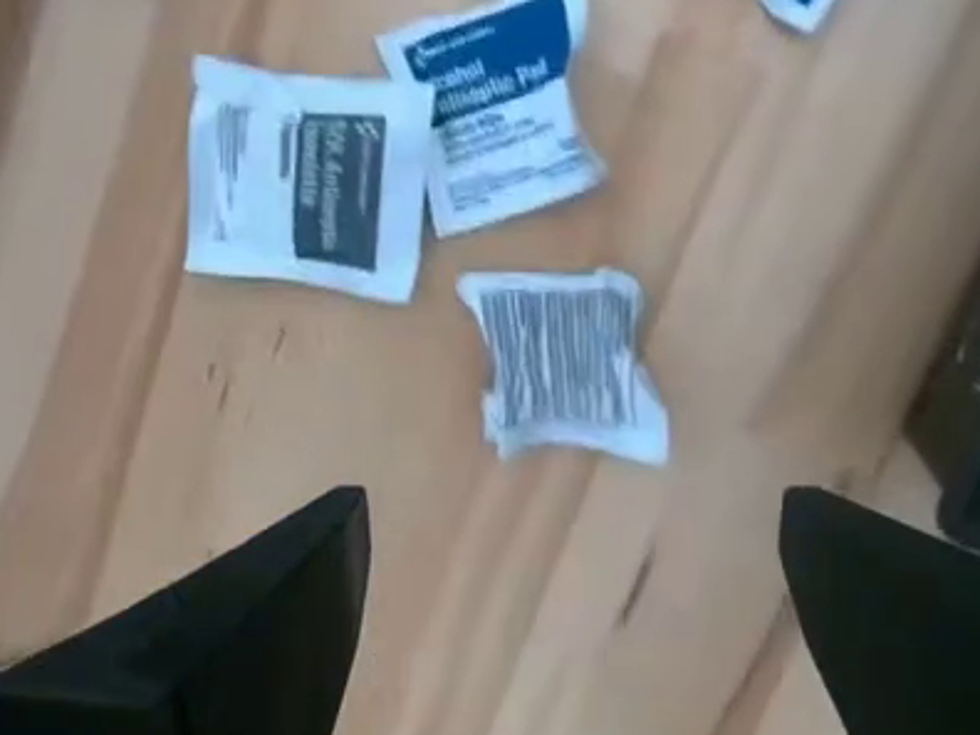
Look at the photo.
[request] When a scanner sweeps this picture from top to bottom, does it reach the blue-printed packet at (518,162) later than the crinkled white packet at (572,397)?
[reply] no
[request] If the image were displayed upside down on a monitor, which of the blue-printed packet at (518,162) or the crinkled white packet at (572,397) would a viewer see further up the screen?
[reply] the crinkled white packet
